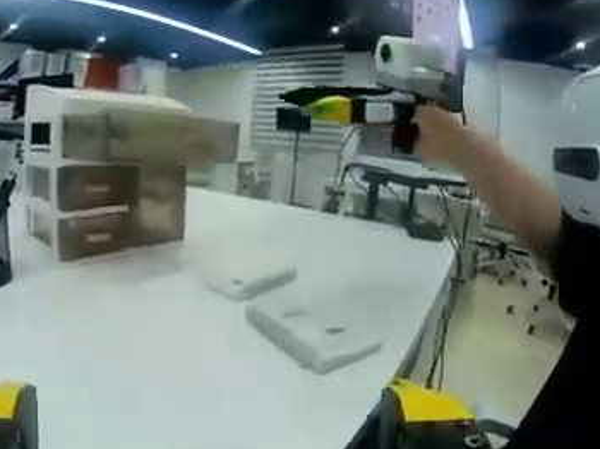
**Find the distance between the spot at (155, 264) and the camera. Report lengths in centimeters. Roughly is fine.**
47 cm

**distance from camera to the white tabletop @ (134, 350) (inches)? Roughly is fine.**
10 in

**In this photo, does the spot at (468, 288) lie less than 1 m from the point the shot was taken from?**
nope

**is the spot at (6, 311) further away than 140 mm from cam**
yep

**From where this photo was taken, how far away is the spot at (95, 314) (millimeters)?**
307 mm

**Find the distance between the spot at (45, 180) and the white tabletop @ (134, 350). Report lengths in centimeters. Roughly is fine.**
31 cm

